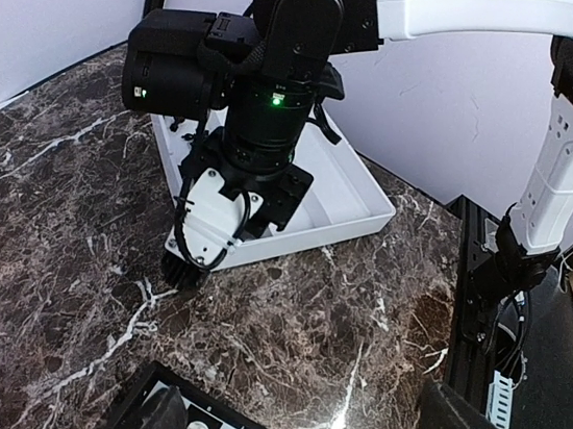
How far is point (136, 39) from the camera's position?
18.6 cm

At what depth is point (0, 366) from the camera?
22.5 cm

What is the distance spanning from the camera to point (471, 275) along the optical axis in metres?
0.473

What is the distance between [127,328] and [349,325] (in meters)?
0.232

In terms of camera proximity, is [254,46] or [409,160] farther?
[409,160]

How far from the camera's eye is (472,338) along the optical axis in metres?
0.408

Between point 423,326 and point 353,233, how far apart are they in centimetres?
14.8

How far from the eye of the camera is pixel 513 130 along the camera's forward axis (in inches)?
20.44

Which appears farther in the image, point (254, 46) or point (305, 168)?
point (305, 168)

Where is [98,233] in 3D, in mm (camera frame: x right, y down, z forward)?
(-199, 20, 343)

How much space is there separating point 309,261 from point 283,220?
14.3 cm

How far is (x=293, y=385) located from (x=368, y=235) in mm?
235

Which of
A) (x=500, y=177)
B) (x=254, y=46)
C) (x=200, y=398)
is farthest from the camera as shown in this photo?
(x=500, y=177)

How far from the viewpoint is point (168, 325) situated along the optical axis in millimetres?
313

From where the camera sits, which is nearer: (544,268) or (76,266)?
(76,266)

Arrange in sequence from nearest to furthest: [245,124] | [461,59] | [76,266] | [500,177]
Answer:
1. [245,124]
2. [76,266]
3. [461,59]
4. [500,177]

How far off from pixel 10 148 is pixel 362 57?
1.805 ft

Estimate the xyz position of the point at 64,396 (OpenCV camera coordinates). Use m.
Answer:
(-0.190, 0.153, 0.237)

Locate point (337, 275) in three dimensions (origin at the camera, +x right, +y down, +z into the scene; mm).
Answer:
(60, 72, 417)

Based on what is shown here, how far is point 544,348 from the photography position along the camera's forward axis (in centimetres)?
45.0

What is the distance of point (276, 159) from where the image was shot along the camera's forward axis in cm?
25.9

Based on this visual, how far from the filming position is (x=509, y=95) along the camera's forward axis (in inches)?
19.22

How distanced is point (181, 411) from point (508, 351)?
19.97 inches
